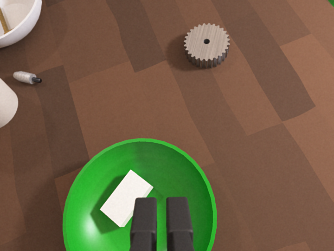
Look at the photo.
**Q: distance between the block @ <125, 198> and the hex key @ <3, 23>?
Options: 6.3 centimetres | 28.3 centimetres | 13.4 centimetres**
28.3 centimetres

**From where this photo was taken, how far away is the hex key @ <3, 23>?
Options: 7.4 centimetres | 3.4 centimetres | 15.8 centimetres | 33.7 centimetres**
33.7 centimetres

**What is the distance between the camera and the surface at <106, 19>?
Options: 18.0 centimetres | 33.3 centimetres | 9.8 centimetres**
33.3 centimetres

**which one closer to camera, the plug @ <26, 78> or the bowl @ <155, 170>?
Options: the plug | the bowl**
the bowl

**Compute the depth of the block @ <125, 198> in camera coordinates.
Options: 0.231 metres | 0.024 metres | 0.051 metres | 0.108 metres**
0.231 metres

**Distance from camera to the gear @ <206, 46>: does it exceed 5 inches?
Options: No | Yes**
Yes

